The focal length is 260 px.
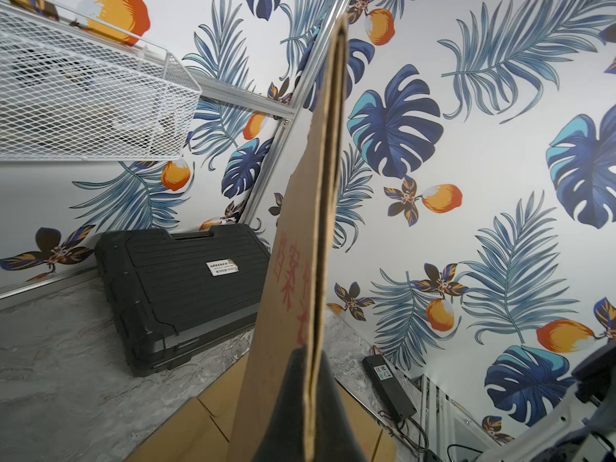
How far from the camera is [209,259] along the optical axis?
60.3cm

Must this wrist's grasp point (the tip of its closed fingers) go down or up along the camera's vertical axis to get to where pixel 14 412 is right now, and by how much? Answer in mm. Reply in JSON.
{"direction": "down", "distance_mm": 168}

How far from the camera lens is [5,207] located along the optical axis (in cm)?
37.6

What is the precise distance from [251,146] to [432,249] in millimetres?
586

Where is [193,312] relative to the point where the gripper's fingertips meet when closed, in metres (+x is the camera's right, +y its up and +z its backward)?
(-0.210, -0.091, -0.382)

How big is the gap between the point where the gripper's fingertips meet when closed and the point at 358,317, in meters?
0.806

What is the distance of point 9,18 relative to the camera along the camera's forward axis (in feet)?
0.788

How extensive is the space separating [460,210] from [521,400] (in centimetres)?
48.4

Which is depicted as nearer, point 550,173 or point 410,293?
point 550,173

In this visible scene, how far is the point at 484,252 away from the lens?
25.24 inches

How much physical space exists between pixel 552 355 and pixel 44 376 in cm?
98.8

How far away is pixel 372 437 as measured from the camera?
0.548 metres

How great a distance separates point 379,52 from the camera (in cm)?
66.7

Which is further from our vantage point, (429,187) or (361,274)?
(361,274)

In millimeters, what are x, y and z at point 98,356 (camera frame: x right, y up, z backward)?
(-335, -188, -427)

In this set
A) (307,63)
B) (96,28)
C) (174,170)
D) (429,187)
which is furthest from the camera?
(307,63)

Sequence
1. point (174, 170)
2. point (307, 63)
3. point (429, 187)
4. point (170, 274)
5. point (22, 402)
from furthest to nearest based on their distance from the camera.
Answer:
point (307, 63) > point (429, 187) > point (174, 170) > point (170, 274) > point (22, 402)

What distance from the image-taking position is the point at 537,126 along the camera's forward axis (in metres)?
0.544

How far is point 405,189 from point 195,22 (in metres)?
0.580

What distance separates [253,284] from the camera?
613 millimetres

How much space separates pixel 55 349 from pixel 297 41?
0.764m

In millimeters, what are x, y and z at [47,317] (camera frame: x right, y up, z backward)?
(-424, -132, -431)

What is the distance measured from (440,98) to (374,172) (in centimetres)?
23.2

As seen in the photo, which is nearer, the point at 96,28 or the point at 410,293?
the point at 96,28

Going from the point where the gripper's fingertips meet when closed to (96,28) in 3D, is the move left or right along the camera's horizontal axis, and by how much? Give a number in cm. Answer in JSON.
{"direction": "left", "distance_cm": 27.5}

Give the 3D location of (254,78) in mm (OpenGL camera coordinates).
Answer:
(-129, 343, -607)

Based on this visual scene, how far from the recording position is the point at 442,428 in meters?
0.666
